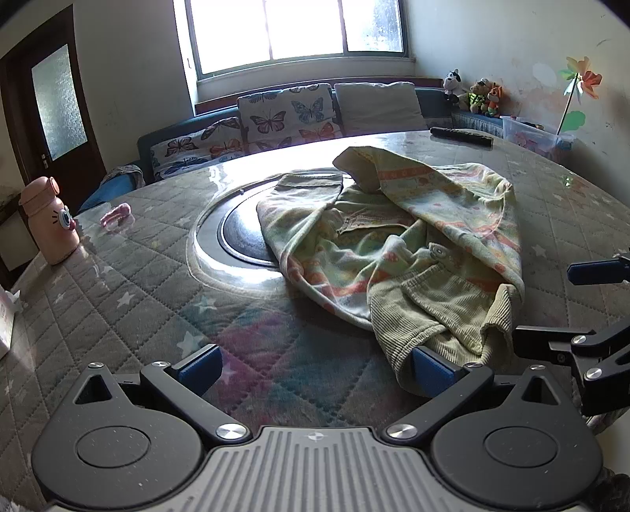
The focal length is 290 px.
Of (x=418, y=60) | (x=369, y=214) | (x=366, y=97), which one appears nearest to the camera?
(x=369, y=214)

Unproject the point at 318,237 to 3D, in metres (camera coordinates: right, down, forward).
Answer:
(0.001, -0.038, 0.285)

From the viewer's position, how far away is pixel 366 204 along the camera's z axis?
34.6 centimetres

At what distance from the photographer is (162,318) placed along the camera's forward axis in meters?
0.235

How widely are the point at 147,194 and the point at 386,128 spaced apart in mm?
1684

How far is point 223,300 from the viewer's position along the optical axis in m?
0.245

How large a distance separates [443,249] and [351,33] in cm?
302.1

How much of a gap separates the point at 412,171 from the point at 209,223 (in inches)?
11.08

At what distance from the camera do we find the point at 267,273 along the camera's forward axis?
27.4 centimetres

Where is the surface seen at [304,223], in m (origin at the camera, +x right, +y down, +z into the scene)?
(-0.013, -0.051, 0.282)

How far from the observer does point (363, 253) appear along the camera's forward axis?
0.267 meters

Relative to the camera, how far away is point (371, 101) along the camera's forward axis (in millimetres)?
1686

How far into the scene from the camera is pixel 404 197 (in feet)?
1.053

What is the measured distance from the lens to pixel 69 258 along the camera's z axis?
0.371 metres

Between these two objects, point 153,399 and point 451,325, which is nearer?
point 153,399

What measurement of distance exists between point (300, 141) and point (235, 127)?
1.398 ft

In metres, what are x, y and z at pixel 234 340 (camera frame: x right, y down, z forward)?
(-0.063, 0.048, 0.211)

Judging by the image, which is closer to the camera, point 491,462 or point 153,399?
point 491,462

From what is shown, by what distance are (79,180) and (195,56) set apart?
1488 millimetres

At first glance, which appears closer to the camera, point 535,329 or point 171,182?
point 535,329

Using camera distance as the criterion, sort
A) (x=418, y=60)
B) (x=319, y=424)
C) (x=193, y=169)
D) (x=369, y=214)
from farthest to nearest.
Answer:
(x=418, y=60)
(x=193, y=169)
(x=369, y=214)
(x=319, y=424)

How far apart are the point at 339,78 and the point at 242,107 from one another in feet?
3.567

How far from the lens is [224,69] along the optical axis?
81.53 inches
